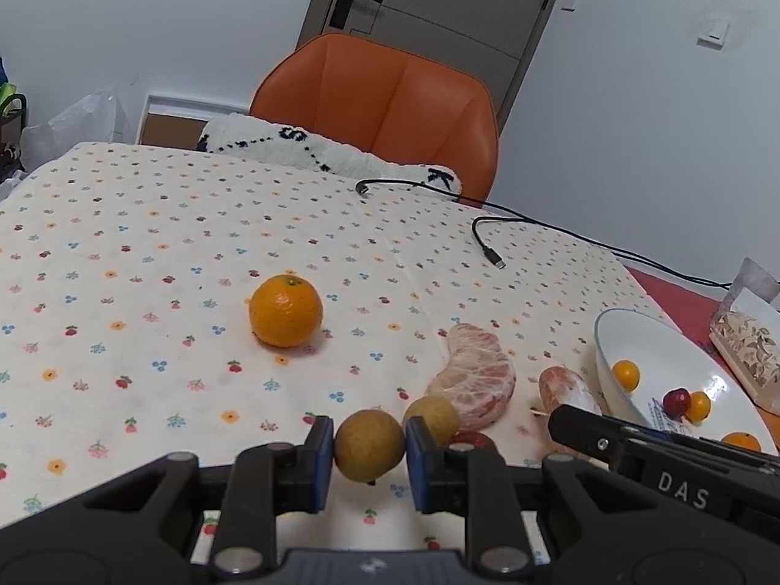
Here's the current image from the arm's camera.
If the photo were rotated 90 degrees clockwise, which would be further left: the whole orange at pixel (x=285, y=310) or the small brownish-yellow round fruit at pixel (x=368, y=446)?
A) the small brownish-yellow round fruit
B) the whole orange
Answer: A
Plotting raw top-origin pixel (x, y) centers on a standard y-up chart, which point sits nearer the chart's top, the small brownish-yellow round fruit at pixel (x=368, y=446) or the whole orange at pixel (x=285, y=310)?
A) the small brownish-yellow round fruit
B) the whole orange
Answer: A
If a second camera were placed far out along the first camera's view direction, facing back at it, which object would it see as closer, the whole orange at pixel (x=285, y=310) or the small brownish-yellow round fruit at pixel (x=368, y=446)?
A) the small brownish-yellow round fruit
B) the whole orange
Answer: B
